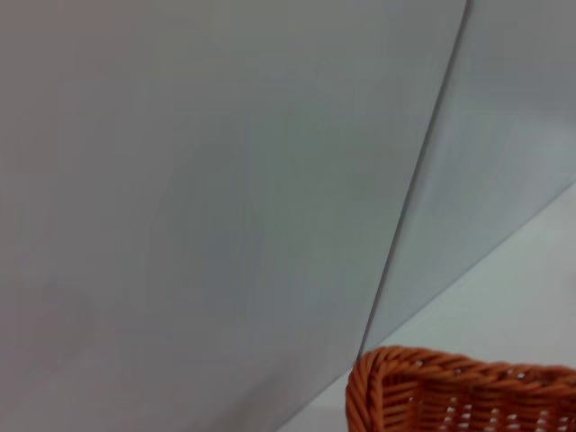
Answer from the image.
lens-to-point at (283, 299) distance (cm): 26.1
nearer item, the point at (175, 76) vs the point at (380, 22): point at (175, 76)
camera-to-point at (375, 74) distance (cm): 22.3
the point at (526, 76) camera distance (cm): 35.2
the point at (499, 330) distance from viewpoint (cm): 43.6
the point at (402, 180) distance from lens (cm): 29.4
